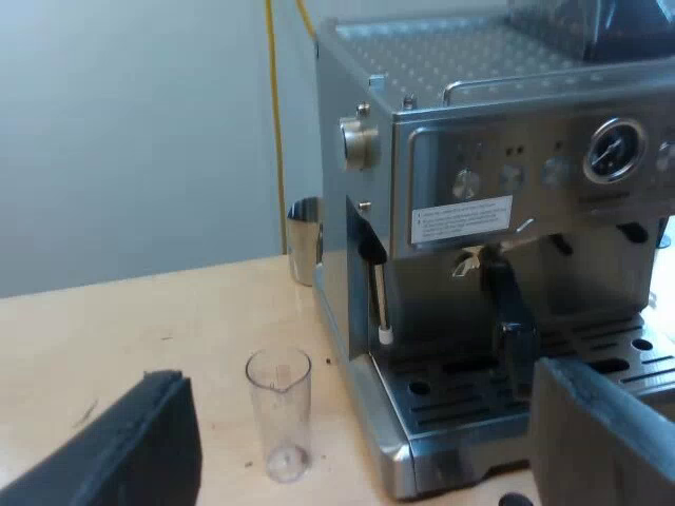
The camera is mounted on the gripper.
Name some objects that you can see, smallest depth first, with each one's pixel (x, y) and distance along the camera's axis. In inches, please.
black portafilter: [516, 342]; 15.4 in
silver espresso machine: [499, 187]; 16.1 in
clear glass cup: [280, 377]; 20.6 in

